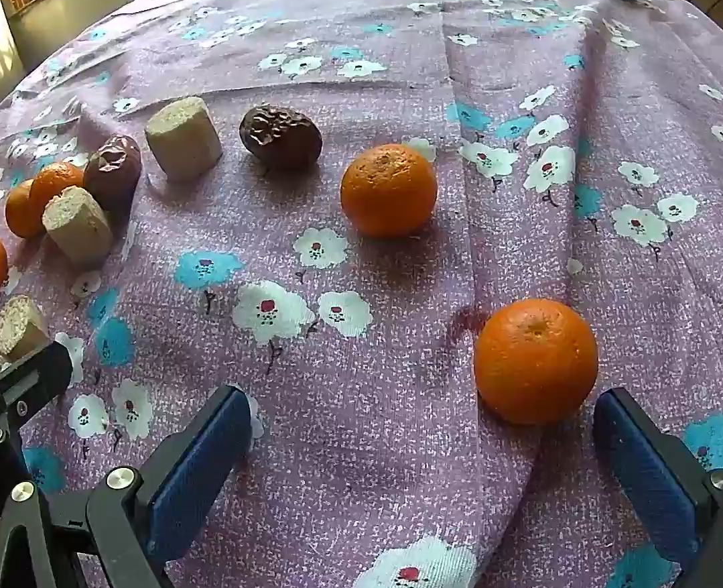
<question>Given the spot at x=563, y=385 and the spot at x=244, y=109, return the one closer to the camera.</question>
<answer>The closer one is the spot at x=563, y=385.</answer>
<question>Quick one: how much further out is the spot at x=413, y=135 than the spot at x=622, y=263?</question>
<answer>That's about 0.045 m.</answer>
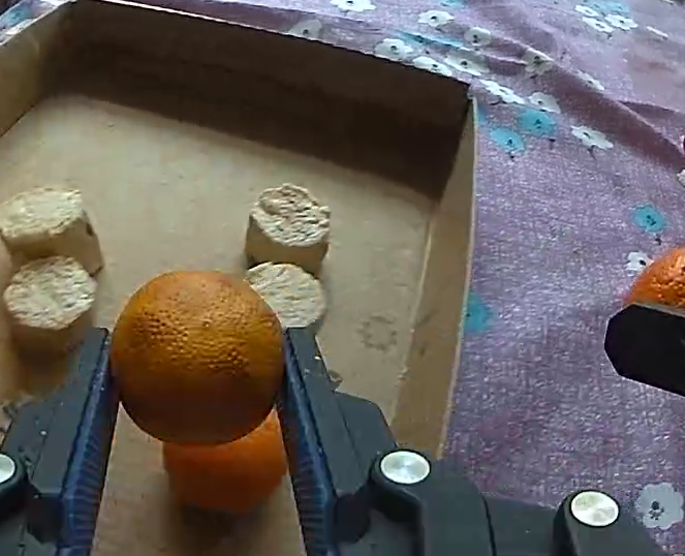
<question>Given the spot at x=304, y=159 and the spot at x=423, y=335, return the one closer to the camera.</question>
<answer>The closer one is the spot at x=423, y=335.</answer>
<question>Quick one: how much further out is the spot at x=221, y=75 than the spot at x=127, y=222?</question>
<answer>That's about 0.056 m.</answer>
